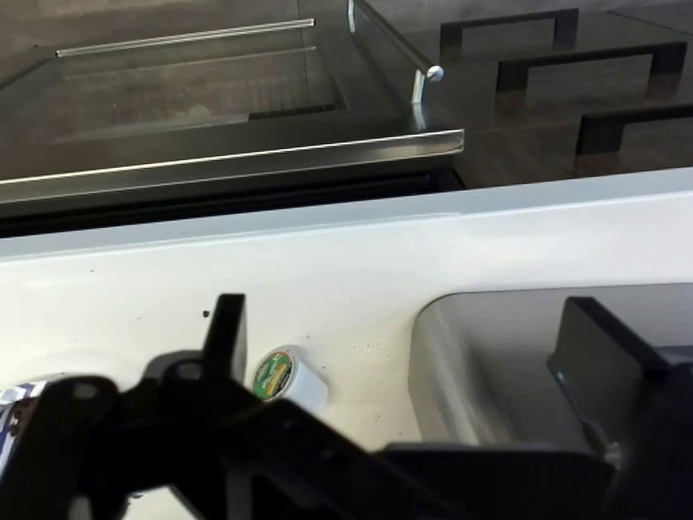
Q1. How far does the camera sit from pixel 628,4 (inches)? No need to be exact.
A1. 47

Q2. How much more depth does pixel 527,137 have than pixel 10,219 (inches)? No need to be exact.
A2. 5

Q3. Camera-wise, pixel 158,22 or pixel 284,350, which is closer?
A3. pixel 284,350

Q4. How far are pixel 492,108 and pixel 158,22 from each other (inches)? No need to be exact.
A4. 30

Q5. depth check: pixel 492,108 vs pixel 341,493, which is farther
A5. pixel 492,108

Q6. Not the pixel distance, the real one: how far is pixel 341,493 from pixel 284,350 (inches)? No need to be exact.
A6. 15

